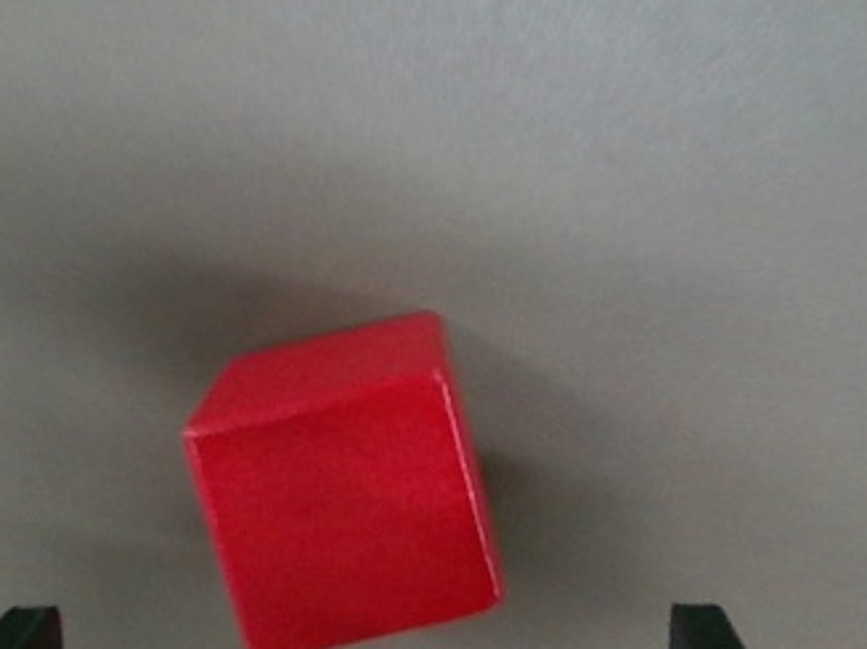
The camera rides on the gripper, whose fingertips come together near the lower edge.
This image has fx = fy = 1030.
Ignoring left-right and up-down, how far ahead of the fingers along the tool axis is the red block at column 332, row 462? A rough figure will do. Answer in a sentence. Measured along the approach axis, the fingertips are short of the red block at column 332, row 462 by 2 cm.
